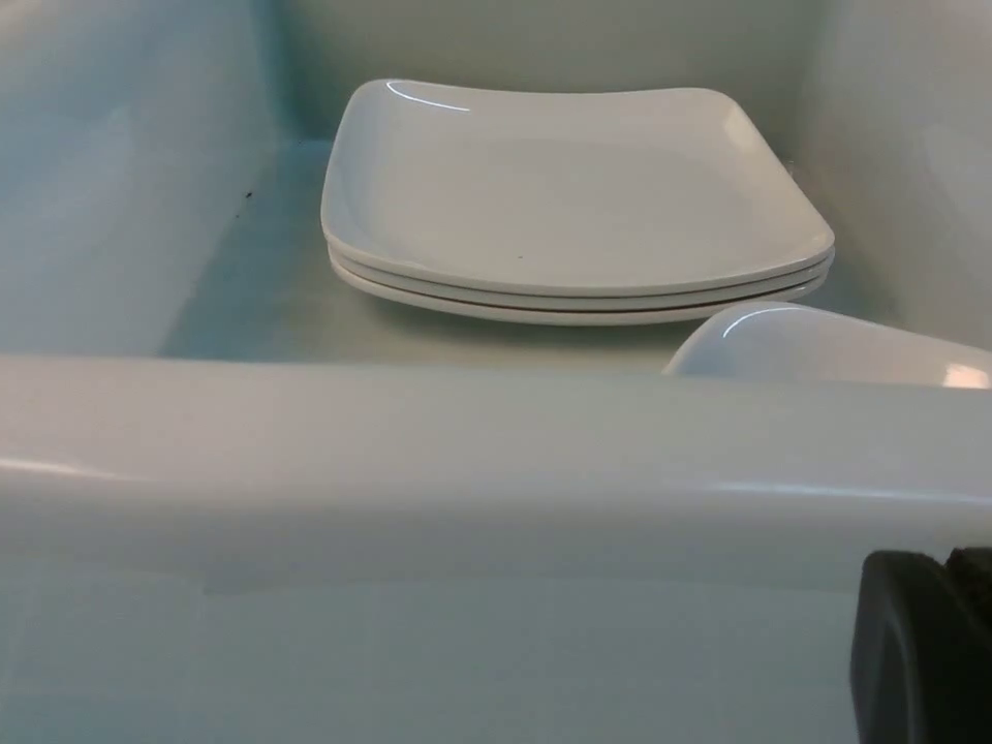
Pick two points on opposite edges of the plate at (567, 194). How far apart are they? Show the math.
Actual span ≈ 23.9 cm
Opposite edges: (324, 184), (806, 197)
Apparent span = sqrt((806 - 324)^2 + (197 - 184)^2) = 482 px
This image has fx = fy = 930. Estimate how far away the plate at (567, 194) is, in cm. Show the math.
Distance = focal length * actual span / apparent span = 930 * 23.9 / 482 = 46.1 cm
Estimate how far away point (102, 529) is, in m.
0.131
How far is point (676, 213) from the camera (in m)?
0.476
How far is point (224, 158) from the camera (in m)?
0.482
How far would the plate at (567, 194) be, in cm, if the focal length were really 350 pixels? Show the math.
Distance = focal length * actual span / apparent span = 350 * 23.9 / 482 = 17.4 cm
